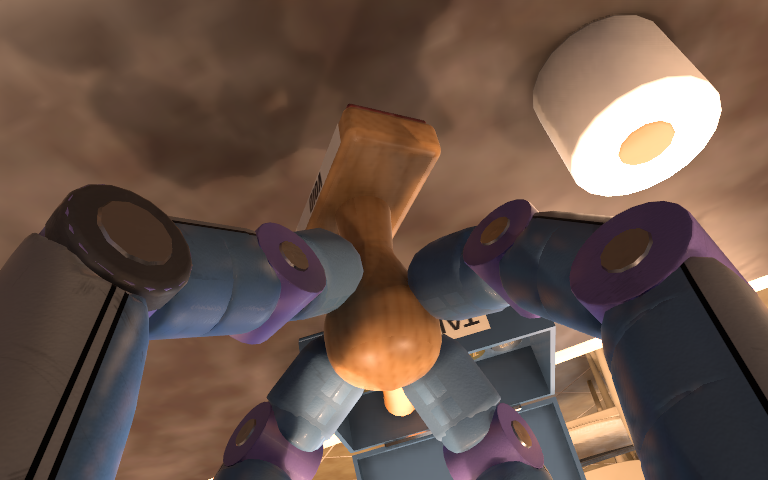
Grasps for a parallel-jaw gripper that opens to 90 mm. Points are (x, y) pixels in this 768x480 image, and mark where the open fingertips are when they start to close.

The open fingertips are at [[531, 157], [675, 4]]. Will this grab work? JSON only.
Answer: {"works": true}

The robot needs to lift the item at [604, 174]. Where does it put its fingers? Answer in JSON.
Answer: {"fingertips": [[530, 155], [704, 30]]}

